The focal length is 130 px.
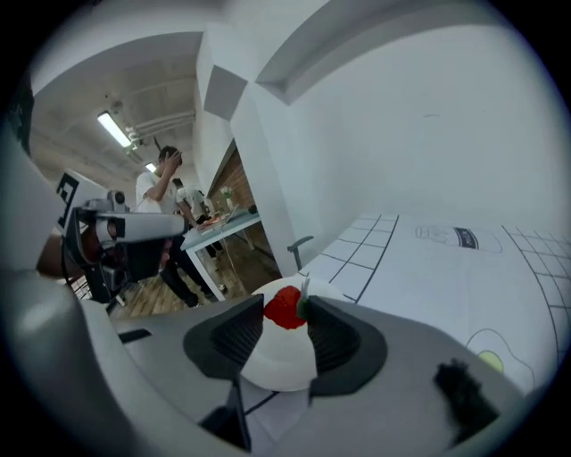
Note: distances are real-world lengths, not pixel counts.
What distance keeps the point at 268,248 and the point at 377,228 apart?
1.559 m

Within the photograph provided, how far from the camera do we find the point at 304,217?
0.708m

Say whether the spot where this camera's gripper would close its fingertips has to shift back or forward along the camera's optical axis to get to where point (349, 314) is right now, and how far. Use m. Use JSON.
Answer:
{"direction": "back", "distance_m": 0.041}

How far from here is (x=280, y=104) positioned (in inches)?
21.23

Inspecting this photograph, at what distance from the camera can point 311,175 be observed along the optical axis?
0.649m

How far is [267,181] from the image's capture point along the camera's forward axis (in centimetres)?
69.3

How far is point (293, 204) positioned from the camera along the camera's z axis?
2.162 feet

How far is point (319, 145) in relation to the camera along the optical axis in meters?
0.529

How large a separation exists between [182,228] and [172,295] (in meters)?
2.477

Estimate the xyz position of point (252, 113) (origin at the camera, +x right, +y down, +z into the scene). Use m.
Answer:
(-0.160, -0.554, 0.521)

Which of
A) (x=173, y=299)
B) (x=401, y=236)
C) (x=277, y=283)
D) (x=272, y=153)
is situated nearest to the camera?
(x=277, y=283)

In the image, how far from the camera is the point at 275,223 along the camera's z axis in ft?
2.736

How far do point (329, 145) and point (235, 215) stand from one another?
1.114 metres

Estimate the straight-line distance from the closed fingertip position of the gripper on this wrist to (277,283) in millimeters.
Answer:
111

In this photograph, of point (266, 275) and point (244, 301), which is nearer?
point (244, 301)

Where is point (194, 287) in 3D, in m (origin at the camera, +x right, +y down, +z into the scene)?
(-1.405, 0.908, 1.741)

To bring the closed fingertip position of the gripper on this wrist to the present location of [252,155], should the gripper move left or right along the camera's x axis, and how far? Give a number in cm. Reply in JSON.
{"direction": "left", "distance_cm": 18.8}

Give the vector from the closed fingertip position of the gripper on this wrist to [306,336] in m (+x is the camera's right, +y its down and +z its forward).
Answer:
(0.029, 0.066, 0.019)

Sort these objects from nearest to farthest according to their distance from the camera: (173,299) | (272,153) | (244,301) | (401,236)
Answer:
(244,301) → (401,236) → (272,153) → (173,299)

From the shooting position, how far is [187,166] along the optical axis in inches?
137.14

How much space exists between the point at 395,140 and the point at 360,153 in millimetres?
131

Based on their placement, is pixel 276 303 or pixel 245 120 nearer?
pixel 276 303

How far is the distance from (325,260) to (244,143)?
81.2 centimetres

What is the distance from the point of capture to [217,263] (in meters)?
2.233

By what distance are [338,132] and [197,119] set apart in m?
2.573

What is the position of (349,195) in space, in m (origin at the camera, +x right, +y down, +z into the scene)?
(0.269, -0.144, 0.533)
